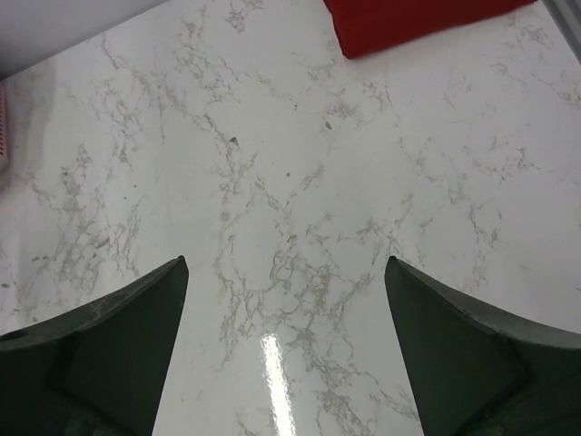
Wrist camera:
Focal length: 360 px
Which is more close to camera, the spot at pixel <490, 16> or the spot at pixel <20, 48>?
spot at pixel <490, 16>
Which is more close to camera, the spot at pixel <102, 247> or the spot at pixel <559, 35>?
spot at pixel <559, 35>
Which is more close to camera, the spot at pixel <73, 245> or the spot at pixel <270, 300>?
spot at pixel <270, 300>
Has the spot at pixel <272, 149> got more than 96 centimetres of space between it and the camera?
no
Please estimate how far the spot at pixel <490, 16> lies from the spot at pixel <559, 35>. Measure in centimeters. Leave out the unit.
7.6
